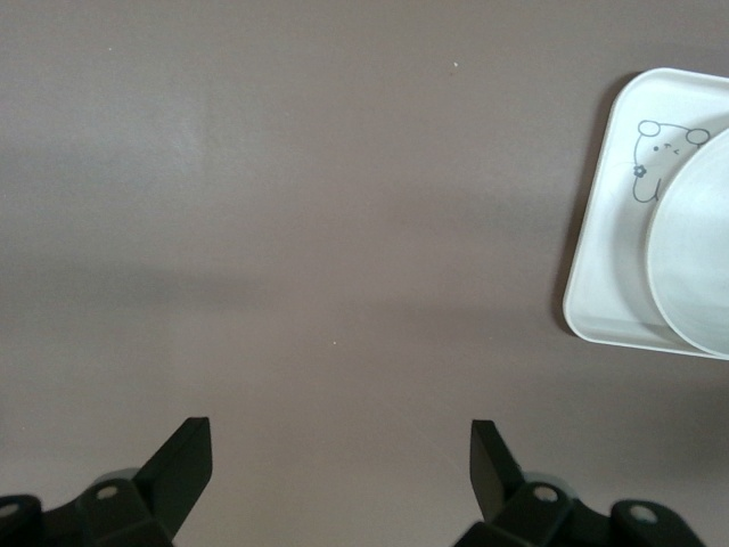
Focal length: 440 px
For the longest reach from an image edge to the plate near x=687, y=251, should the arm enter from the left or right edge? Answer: Left
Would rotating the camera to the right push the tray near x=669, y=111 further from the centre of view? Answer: No
